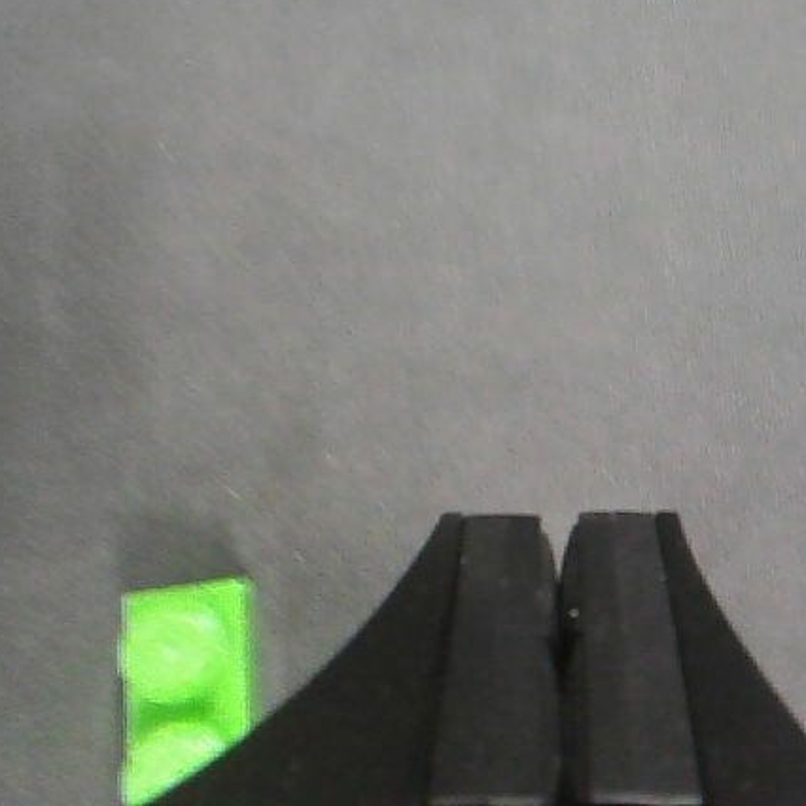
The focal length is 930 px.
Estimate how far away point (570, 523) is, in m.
0.31
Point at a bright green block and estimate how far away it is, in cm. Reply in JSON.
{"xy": [188, 665], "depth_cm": 24.4}
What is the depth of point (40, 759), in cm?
28.0
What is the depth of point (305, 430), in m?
0.31
